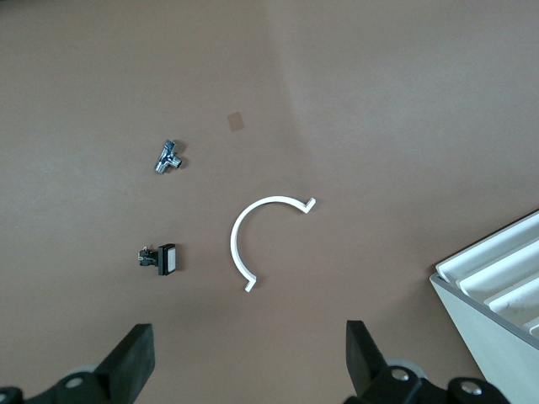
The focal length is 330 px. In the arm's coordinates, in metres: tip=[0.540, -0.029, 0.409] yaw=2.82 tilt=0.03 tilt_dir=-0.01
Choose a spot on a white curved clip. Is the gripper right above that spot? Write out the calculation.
White curved clip: pixel (283, 199)
Spot straight below the gripper: (272, 218)
Gap right in the image ≈ 0.019 m
Gap up in the image ≈ 0.033 m
Image right, in the arm's axes = (cos(yaw), sin(yaw)) = (cos(2.82), sin(2.82)) = (-0.949, 0.316)
Image up, in the arm's axes = (-sin(yaw), cos(yaw)) = (-0.316, -0.949)
Move = gap right · image right + gap up · image up = 0.019 · (-0.949, 0.316) + 0.033 · (-0.316, -0.949) = (-0.028, -0.025) m
New position = tip + move = (0.540, -0.029) + (-0.028, -0.025) = (0.512, -0.054) m
Distance to move = √((-0.028)² + (-0.025)²) = 0.038 m
Lined up (within 0.02 m)? 0.038 ≥ 0.02, so no
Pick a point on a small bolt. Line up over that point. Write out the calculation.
Small bolt: pixel (468, 386)
Spot straight below the gripper: (272, 218)
Gap right in the image ≈ 0.069 m
Gap up in the image ≈ 0.015 m (as if seen from straight overhead; perspective puts the point's pixel below the landing spot)
Image right, in the arm's axes = (cos(yaw), sin(yaw)) = (cos(2.82), sin(2.82)) = (-0.949, 0.316)
Image up, in the arm's axes = (-sin(yaw), cos(yaw)) = (-0.316, -0.949)
Move = gap right · image right + gap up · image up = 0.069 · (-0.949, 0.316) + 0.015 · (-0.316, -0.949) = (-0.070, 0.008) m
New position = tip + move = (0.540, -0.029) + (-0.070, 0.008) = (0.470, -0.021) m
Distance to move = √((-0.070)² + 0.008²) = 0.070 m
Lined up before the move (within 0.02 m)? 0.070 ≥ 0.02, so no
